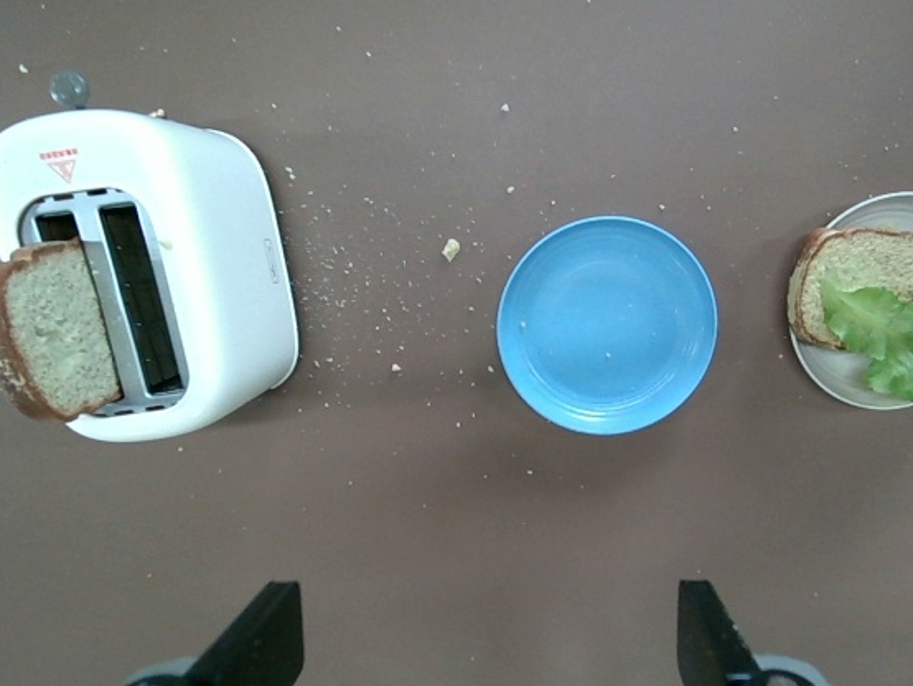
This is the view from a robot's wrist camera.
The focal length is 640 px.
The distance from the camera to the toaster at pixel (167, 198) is 41.0 centimetres.
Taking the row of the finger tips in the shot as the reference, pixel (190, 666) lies below it.
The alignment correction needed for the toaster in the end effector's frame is 22.7 centimetres left and 14.0 centimetres up.
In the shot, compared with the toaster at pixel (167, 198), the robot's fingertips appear lower.
